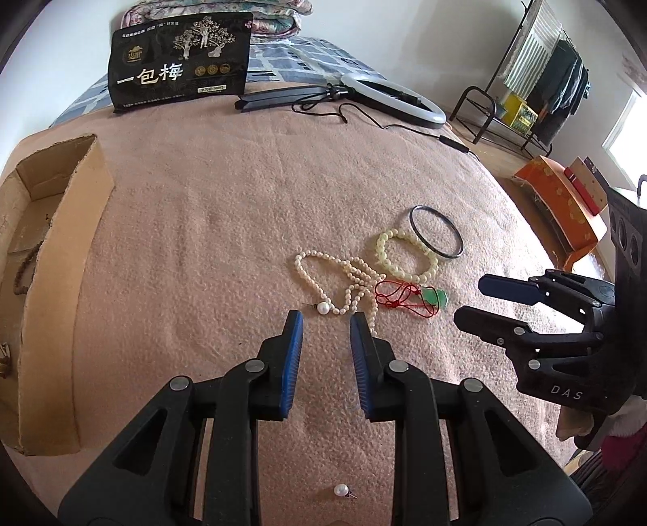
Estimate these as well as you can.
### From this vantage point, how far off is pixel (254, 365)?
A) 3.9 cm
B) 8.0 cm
B) 8.0 cm

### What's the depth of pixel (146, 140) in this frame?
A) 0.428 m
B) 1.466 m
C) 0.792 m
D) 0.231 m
D) 0.231 m

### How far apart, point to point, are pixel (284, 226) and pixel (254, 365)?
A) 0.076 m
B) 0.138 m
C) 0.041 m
B) 0.138 m

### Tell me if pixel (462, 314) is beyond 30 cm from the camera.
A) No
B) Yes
A) No

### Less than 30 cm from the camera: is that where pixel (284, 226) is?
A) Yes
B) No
A) Yes

